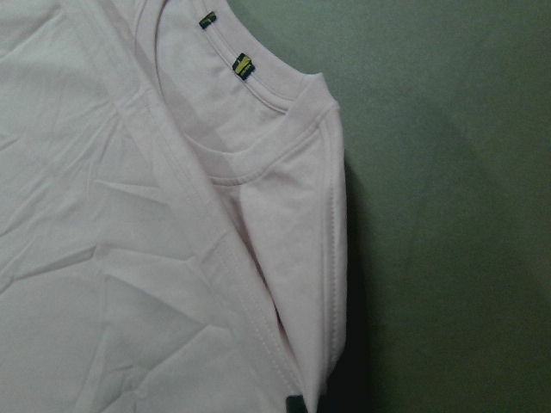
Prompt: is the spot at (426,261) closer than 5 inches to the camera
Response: no

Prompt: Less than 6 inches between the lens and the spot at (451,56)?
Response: no

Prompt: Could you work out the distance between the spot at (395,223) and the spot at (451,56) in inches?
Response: 3.9

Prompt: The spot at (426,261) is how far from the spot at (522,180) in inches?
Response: 2.5

